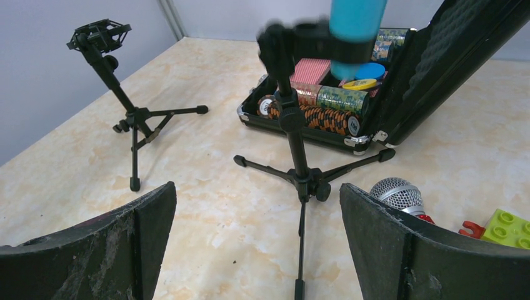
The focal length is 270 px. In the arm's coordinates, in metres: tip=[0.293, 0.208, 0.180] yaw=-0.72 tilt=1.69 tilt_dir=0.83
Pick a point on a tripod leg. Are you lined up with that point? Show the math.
Tripod leg: at (135, 180)
Where the gripper would land, going straight down: (298, 292)
Error right in the picture: about -0.232 m
Error up in the picture: about 0.175 m
Picture right, in the arm's axes = (cos(yaw), sin(yaw)) = (cos(-0.72), sin(-0.72)) = (0.752, -0.659)
Picture up, in the arm's axes = (-sin(yaw), cos(yaw)) = (0.659, 0.752)
Move = error right * picture right + error up * picture up = -0.232 * (0.752, -0.659) + 0.175 * (0.659, 0.752) = (-0.059, 0.284) m
Target = tip + move = (0.293, 0.208) + (-0.059, 0.284) = (0.234, 0.492) m
Length of the move = sqrt((-0.059)^2 + 0.284^2) = 0.290 m
Lined up (within 0.02 m)? 0.290 >= 0.02, so no
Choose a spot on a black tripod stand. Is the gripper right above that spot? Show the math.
Black tripod stand: at (98, 37)
Where the gripper would land, going straight down: (298, 292)
Error right in the picture: about -0.217 m
Error up in the picture: about 0.270 m
Picture right, in the arm's axes = (cos(yaw), sin(yaw)) = (cos(-0.72), sin(-0.72)) = (0.752, -0.659)
Picture up, in the arm's axes = (-sin(yaw), cos(yaw)) = (0.659, 0.752)
Move = error right * picture right + error up * picture up = -0.217 * (0.752, -0.659) + 0.270 * (0.659, 0.752) = (0.015, 0.346) m
Target = tip + move = (0.293, 0.208) + (0.015, 0.346) = (0.308, 0.554) m
Length of the move = sqrt(0.015^2 + 0.346^2) = 0.346 m
Lined up (within 0.02 m)? 0.346 >= 0.02, so no
